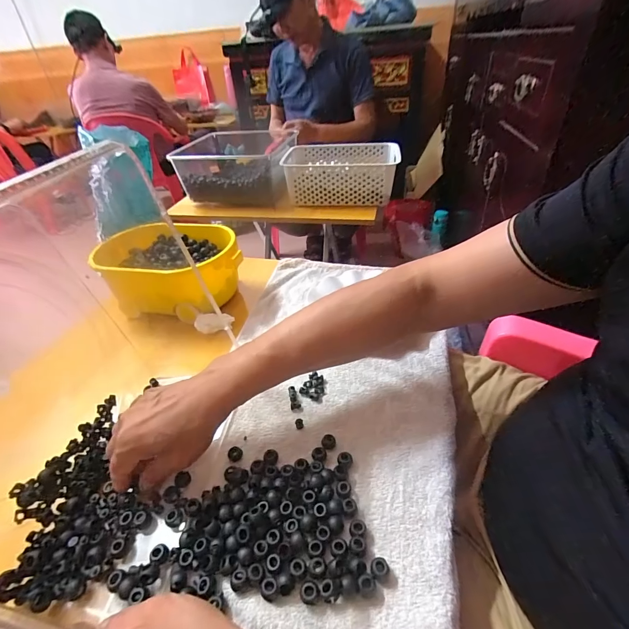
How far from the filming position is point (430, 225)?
62.48 inches

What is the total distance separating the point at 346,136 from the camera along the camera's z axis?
1437 mm

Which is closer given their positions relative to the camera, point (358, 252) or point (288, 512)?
point (288, 512)

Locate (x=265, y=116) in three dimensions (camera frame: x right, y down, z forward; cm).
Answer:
(-25.8, -103.0, 179.5)

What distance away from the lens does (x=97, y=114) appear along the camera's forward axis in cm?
165.2

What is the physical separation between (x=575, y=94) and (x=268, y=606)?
0.89 metres

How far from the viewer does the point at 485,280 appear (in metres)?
0.33

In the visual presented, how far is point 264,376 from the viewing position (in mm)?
347

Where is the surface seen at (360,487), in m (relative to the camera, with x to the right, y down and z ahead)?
(0.046, 0.172, 0.343)

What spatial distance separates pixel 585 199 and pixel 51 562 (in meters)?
0.54

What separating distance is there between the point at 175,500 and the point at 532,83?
2.929 ft

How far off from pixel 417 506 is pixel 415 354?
20.1 centimetres

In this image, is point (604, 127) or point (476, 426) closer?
point (476, 426)

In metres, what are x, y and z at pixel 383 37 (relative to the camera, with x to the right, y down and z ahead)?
(0.300, -1.213, 1.507)

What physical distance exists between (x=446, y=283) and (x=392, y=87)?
173.2 centimetres

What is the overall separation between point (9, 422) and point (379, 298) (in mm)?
534

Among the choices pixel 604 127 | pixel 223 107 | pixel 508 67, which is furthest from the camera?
pixel 223 107

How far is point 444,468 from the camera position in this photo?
352 mm

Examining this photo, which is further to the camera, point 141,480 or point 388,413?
point 388,413

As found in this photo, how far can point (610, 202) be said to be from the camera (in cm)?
27.5

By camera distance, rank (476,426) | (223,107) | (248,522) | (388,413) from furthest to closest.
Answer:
(223,107)
(476,426)
(388,413)
(248,522)

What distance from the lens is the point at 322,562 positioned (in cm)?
29.0

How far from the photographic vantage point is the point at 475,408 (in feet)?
1.51
